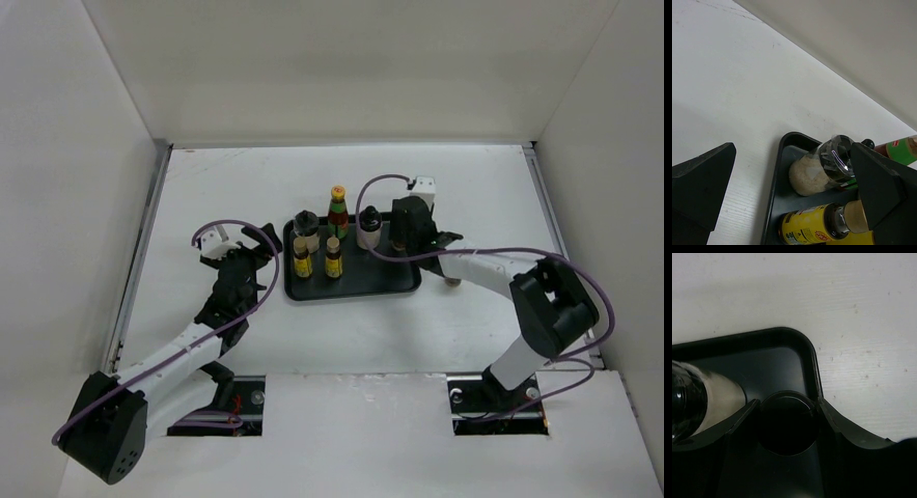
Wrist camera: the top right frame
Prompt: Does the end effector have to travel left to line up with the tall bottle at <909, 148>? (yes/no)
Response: No.

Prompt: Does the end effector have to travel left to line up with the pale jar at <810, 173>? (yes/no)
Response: No.

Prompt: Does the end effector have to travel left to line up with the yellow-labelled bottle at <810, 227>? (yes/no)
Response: No.

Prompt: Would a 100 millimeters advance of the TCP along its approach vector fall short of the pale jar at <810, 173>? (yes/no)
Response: No.

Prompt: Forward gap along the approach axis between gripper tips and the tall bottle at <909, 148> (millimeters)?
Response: 64 millimeters.

